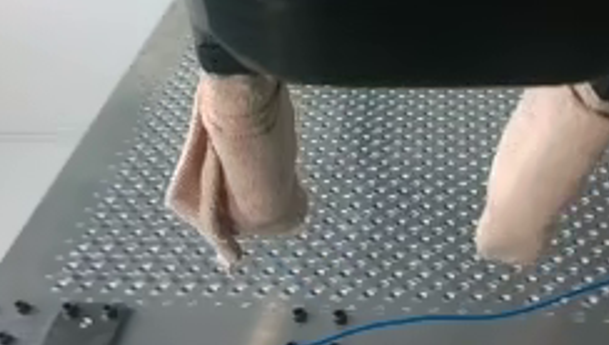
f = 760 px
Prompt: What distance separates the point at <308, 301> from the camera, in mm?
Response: 563

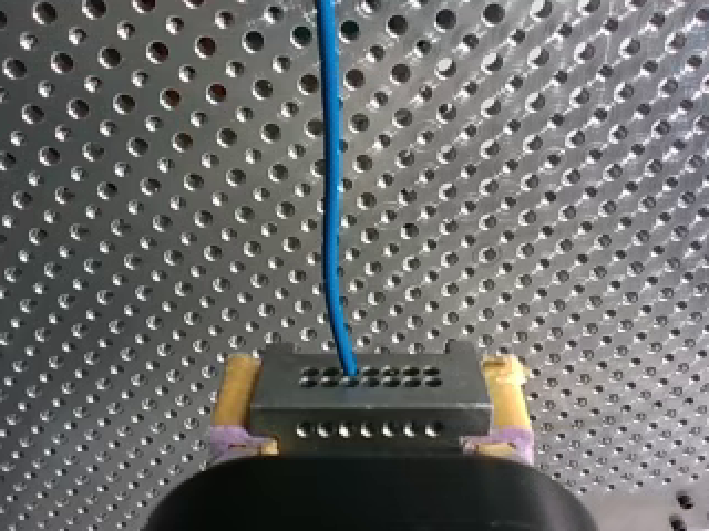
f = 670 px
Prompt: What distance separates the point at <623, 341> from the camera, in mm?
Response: 387

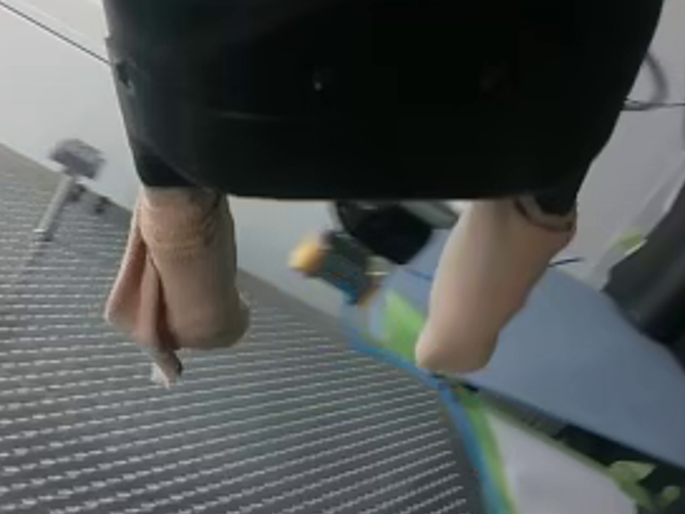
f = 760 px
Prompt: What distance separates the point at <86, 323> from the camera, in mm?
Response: 694

